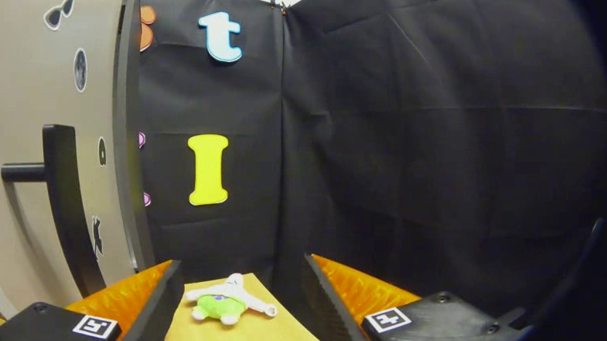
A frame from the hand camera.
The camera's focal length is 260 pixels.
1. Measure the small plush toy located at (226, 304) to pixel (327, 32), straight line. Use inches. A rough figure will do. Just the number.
50
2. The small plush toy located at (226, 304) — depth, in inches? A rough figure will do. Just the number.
25
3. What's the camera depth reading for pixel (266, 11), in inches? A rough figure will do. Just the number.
48
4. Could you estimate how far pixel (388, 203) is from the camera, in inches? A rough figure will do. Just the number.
35
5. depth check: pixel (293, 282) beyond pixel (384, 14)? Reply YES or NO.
YES
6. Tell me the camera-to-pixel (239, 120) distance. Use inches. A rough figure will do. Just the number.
46
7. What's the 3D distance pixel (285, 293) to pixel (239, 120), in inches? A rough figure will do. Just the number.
44
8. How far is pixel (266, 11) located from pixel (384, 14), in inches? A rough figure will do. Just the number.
31
